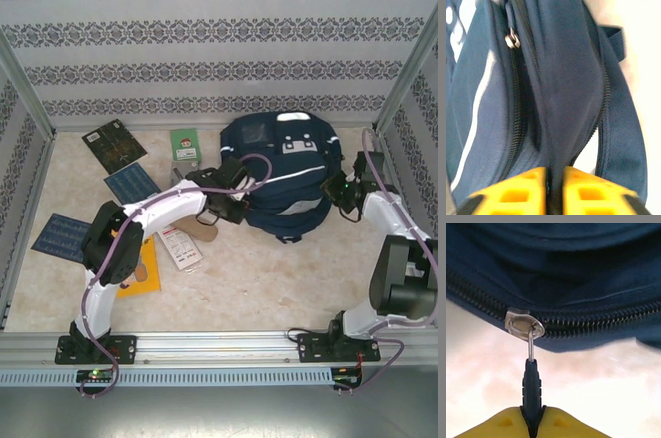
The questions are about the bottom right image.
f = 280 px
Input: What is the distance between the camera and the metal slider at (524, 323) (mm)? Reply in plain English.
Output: Somewhere near 105 mm.
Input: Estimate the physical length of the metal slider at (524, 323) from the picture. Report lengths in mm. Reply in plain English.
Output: I'd say 16 mm.
